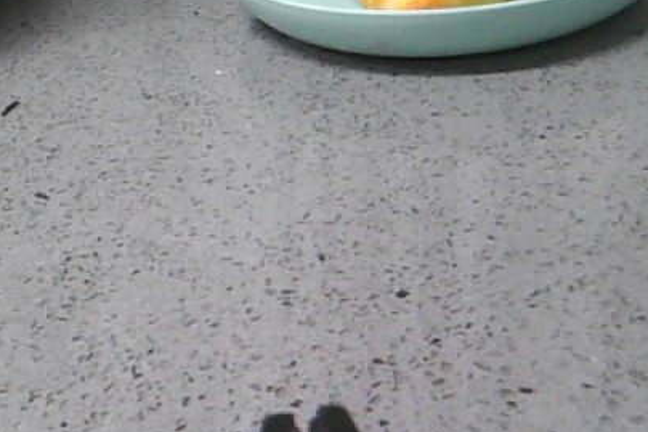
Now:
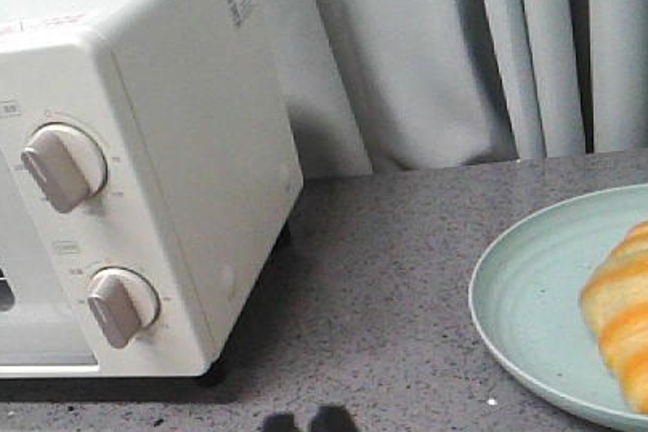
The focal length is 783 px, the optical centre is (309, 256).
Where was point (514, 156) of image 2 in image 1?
out of view
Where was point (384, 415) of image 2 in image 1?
[113, 73]
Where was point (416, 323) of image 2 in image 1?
[165, 7]
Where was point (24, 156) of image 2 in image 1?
out of view
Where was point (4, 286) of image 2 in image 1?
out of view
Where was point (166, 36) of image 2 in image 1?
out of view
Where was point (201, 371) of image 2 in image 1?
out of view
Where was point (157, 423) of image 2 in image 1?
out of view
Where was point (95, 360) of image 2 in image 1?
out of view
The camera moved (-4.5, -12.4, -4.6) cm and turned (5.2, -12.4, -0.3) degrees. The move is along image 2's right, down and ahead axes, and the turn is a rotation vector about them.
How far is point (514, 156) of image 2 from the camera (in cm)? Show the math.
Same point in image 1: out of view, so can't triangulate
Depth by eye ≈ 60.7 cm
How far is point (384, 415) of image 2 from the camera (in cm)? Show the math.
Same point in image 1: (113, 73)
Lens distortion: small
Corrected for the turn = (113, 73) rotated by (-5.2, 12.4, 0.3) degrees = (289, 150)
Shift in y = 150 - 415 = -265 px
Pixels from centre = 150 - 256 = -106 px
Depth = (focal length · move down - pixels from centre · move ahead) / shift = (783 · (-12.4) - (-106) · (-4.6)) / (-265) = (-9709.2 - 487.6) / (-265) = -10196.8 / (-265) = 38.5 cm
